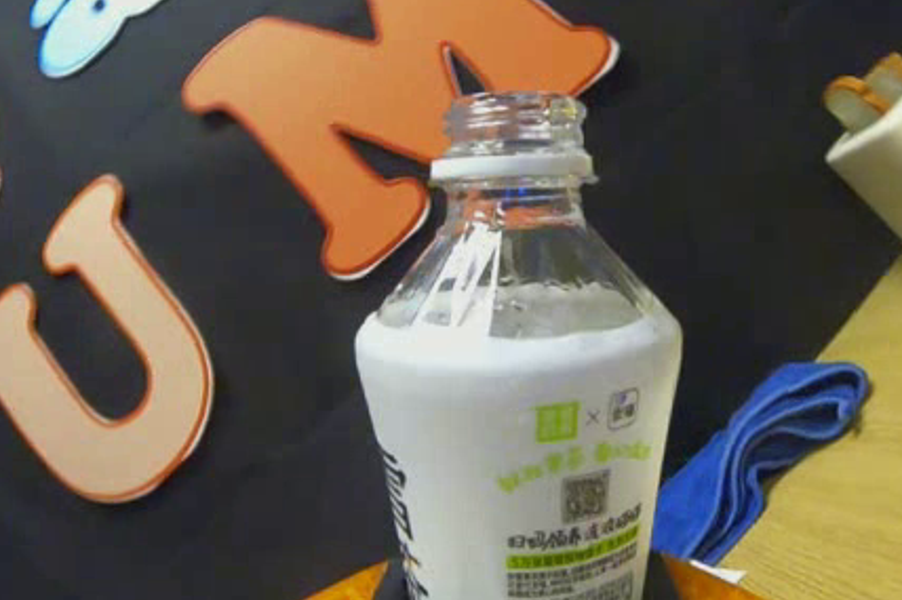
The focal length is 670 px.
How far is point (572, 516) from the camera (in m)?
0.099
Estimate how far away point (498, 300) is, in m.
0.099
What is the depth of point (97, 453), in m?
0.534
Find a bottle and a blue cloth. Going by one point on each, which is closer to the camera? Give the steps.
Bottle: pixel (523, 335), depth: about 9.5 cm
Blue cloth: pixel (795, 413), depth: about 45.8 cm
Comparison: 9.5 < 45.8
Answer: bottle
